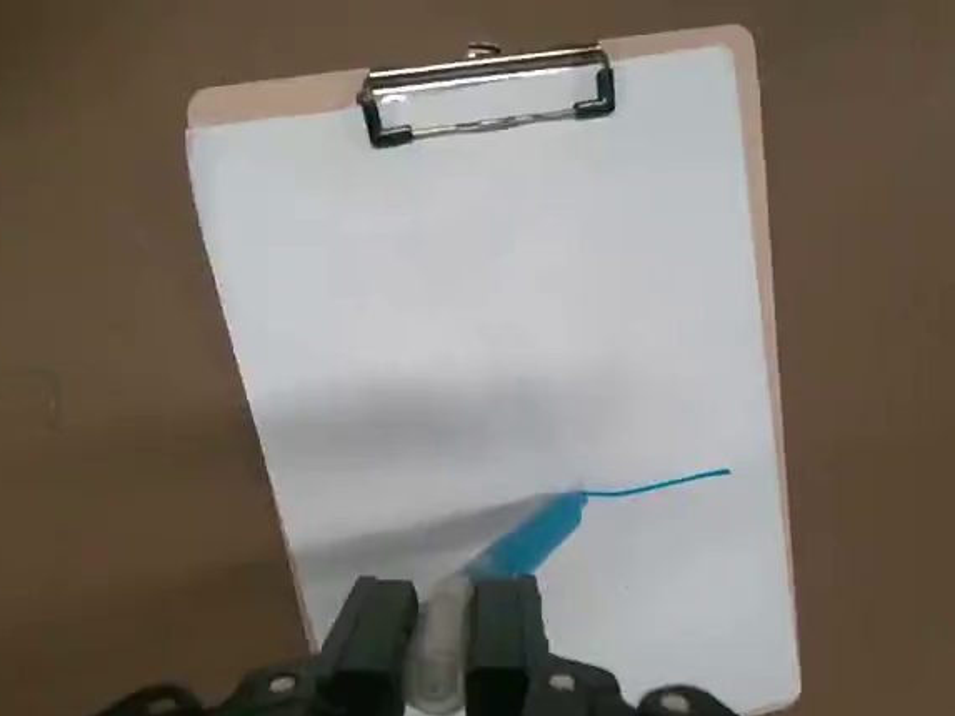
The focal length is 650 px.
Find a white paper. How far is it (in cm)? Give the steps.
Location: (499, 333)
Opposite edges: (255, 421), (776, 366)
Span in the image = √((776 - 255)² + (421 - 366)²) = 524 px
Actual span ≈ 22.1 cm
Distance from the camera = focal length · actual span / span in the image = 650 · 22.1 / 524 = 27.4 cm
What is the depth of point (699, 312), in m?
0.27
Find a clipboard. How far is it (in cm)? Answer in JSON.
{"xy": [760, 233], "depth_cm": 27.2}
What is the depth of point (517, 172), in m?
0.25
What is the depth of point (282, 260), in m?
0.24
